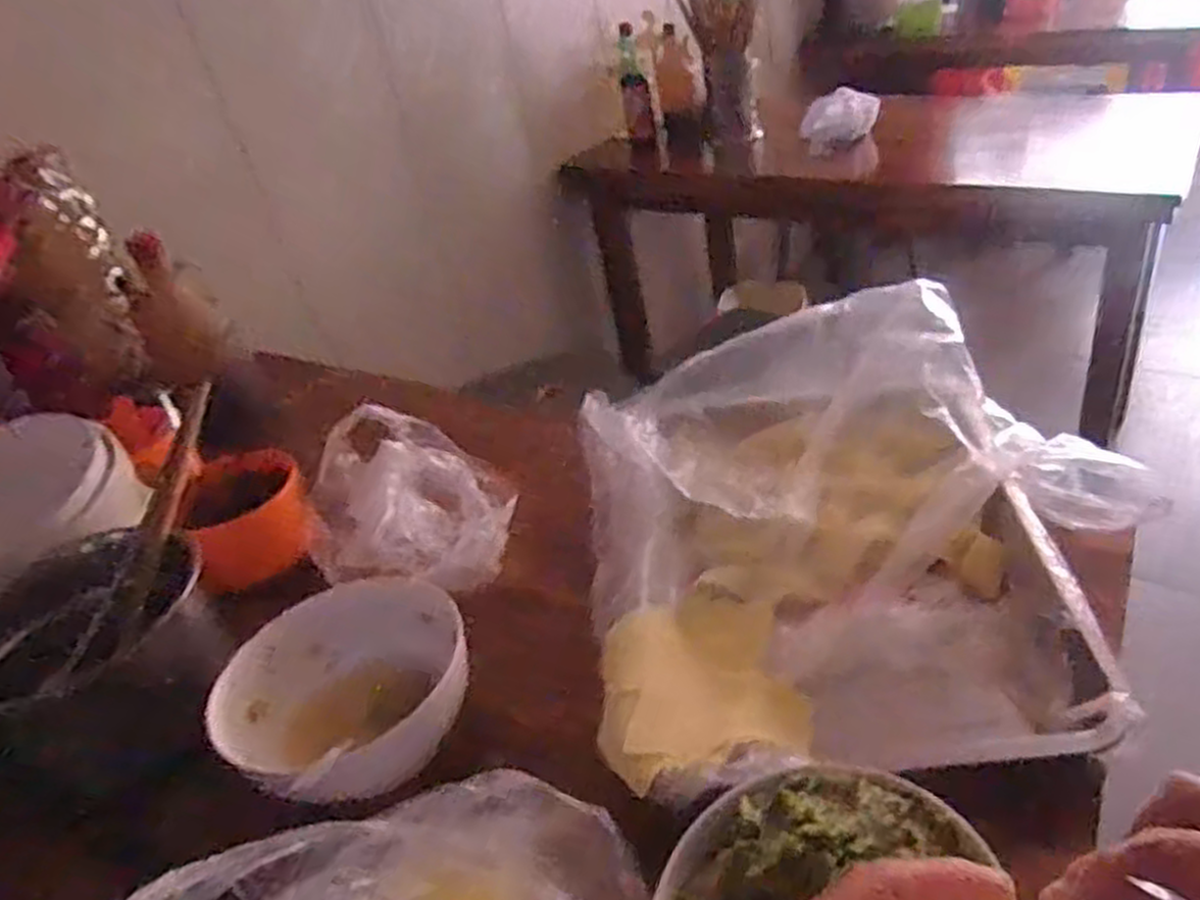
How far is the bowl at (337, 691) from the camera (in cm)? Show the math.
Opposite edges: (208, 694), (466, 693)
Real size ~ 15.8 cm
Size in the image = sqrt((466 - 208)**2 + (694 - 693)**2) = 258 px
Focal length ~ 800 px
Distance from the camera = focal length * real size / size in the image = 800 * 15.8 / 258 = 49.0 cm
